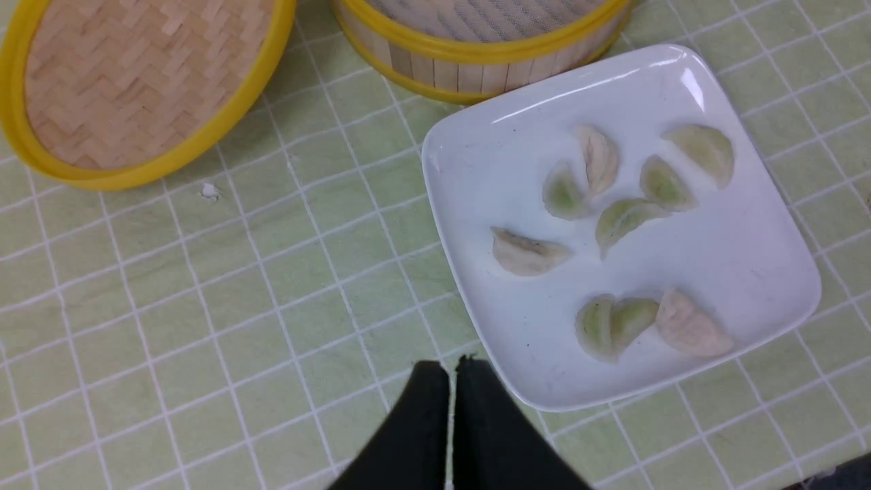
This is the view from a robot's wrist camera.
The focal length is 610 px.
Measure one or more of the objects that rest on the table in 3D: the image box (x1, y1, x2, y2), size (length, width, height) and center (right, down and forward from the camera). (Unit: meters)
white square plate: [423, 45, 821, 411], [0.236, 0.234, 0.022], [0.126, -0.017, 0.446] m

